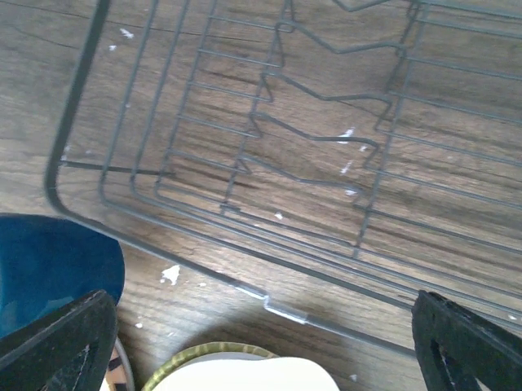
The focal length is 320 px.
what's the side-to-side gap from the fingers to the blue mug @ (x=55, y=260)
11.9 cm left
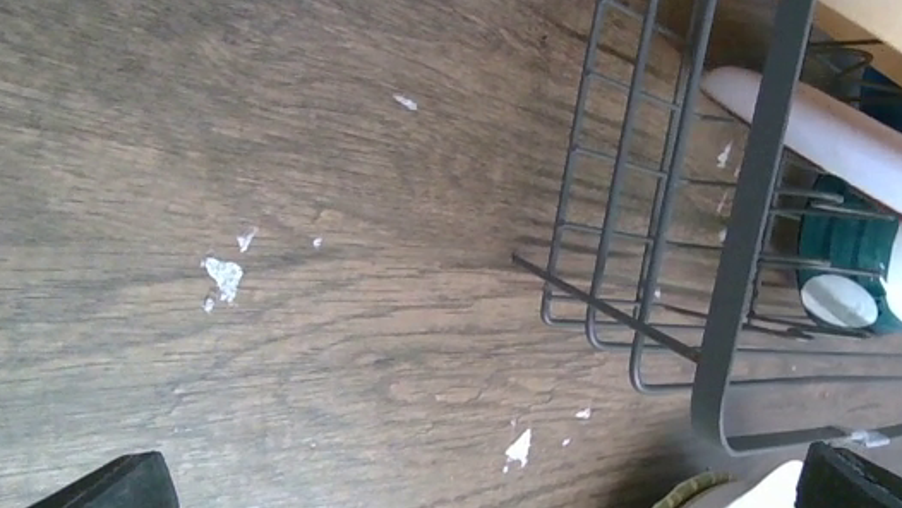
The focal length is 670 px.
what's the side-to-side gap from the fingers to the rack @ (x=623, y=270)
7.1 cm right
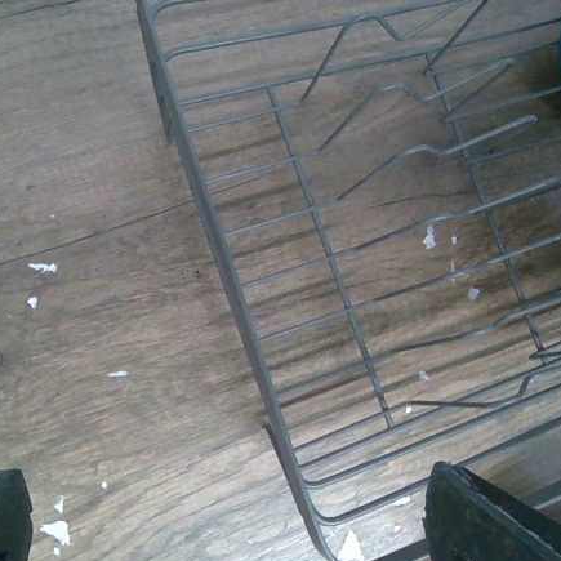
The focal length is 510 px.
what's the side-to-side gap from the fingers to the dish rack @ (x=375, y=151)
9.5 cm right
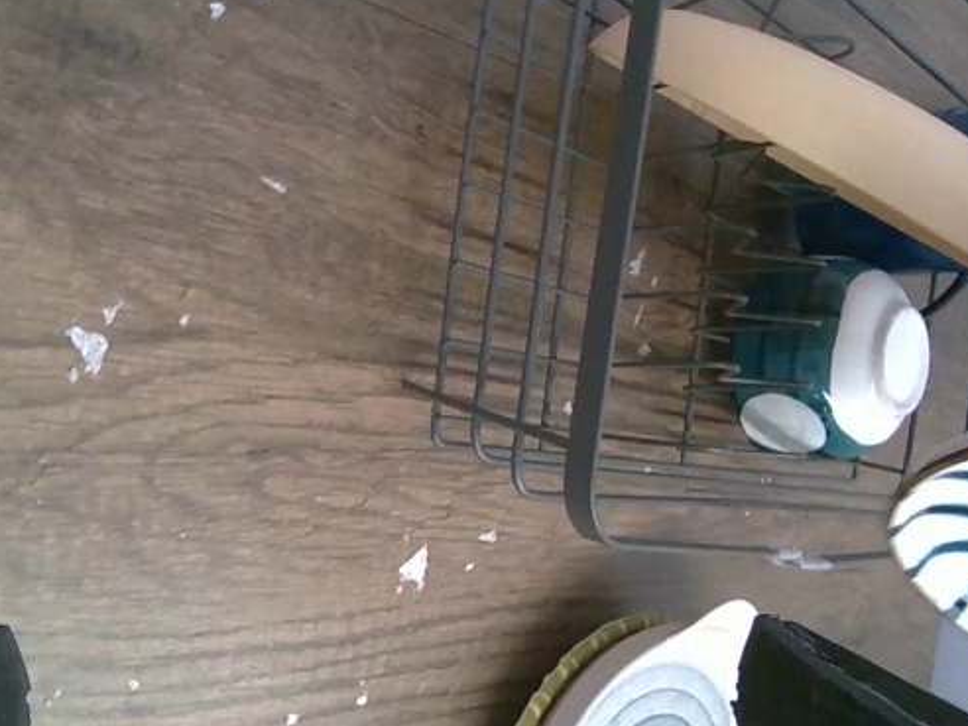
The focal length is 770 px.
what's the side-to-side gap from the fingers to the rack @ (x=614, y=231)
6.6 cm right
